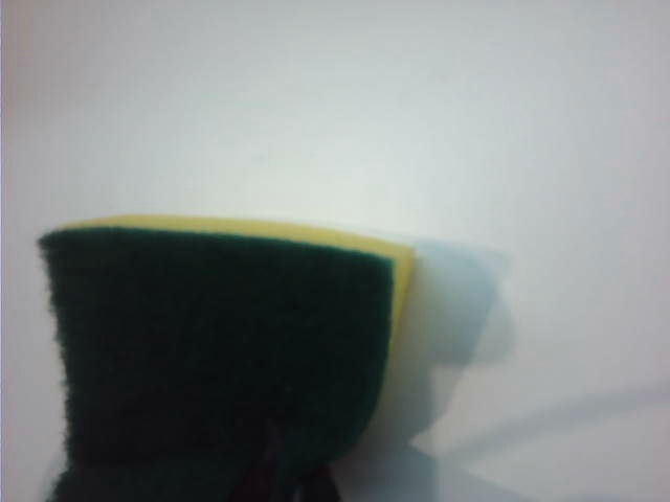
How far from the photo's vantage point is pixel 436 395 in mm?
99

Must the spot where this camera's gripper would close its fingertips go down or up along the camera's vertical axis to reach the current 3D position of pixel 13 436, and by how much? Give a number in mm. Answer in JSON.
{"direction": "down", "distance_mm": 22}

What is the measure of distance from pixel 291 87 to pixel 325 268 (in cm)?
6.7

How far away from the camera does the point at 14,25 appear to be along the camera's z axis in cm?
19.4

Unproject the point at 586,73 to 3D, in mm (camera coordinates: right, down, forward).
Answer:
(50, -36, 98)

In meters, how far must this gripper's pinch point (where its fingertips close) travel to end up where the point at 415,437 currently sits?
0.025

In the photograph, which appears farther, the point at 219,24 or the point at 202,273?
the point at 219,24

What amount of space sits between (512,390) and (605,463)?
1.9 centimetres

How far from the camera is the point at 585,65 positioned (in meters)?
0.098

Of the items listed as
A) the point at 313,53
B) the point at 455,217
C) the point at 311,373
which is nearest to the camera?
the point at 311,373

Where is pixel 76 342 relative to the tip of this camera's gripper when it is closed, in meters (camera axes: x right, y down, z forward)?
(-0.045, -0.018, 0.001)

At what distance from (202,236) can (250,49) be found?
0.072 m

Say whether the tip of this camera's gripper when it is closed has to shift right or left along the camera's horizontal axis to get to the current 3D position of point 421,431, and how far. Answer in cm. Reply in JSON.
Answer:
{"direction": "right", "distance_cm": 2.6}

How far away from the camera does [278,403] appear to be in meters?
0.084

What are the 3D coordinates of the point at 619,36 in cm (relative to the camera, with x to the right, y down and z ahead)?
(5.6, -4.3, 9.7)

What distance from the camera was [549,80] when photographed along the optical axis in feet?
0.331

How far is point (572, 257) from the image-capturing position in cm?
9.3

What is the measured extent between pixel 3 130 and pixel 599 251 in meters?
0.206

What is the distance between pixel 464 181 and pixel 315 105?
0.045 metres

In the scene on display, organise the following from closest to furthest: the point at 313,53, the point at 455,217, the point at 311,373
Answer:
the point at 311,373 → the point at 455,217 → the point at 313,53

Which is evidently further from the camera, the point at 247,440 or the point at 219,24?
the point at 219,24

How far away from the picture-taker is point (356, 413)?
0.292ft

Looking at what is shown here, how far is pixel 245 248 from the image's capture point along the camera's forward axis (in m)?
0.088

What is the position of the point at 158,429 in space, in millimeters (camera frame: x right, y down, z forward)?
(-35, 34, 91)

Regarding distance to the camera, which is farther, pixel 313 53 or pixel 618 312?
pixel 313 53

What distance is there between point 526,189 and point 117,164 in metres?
0.123

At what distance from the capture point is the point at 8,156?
178mm
